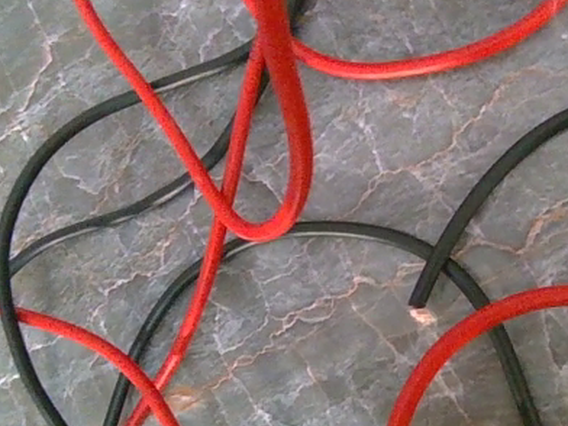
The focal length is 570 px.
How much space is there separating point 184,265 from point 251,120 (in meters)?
0.038

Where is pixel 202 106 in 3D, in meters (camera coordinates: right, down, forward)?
(-0.018, -0.024, 0.135)

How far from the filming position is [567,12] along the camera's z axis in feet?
0.324

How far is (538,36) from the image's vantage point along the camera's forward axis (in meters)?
0.101

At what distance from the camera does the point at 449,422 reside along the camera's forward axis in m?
0.106

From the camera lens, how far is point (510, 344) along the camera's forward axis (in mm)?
100

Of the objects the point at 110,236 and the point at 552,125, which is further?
the point at 110,236

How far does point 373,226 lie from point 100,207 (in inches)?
2.86

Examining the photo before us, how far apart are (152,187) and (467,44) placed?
79mm

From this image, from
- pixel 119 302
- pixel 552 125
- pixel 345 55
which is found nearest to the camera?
pixel 552 125

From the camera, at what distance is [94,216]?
0.491ft

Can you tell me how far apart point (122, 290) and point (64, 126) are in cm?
4.2

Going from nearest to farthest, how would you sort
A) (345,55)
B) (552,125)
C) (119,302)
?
(552,125) < (345,55) < (119,302)

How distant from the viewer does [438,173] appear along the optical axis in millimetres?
109

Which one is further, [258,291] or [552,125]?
[258,291]

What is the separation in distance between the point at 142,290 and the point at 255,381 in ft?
0.121

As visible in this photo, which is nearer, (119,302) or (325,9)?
(325,9)

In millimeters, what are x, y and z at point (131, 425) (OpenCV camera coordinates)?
(-37, 52, 140)

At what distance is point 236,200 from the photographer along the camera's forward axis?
0.427 ft

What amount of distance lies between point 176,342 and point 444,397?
6.2 cm

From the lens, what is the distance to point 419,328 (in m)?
0.110

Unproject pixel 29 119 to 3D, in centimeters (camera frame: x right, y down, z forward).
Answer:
(-6.6, -2.4, 16.0)

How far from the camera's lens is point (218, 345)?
0.132 m
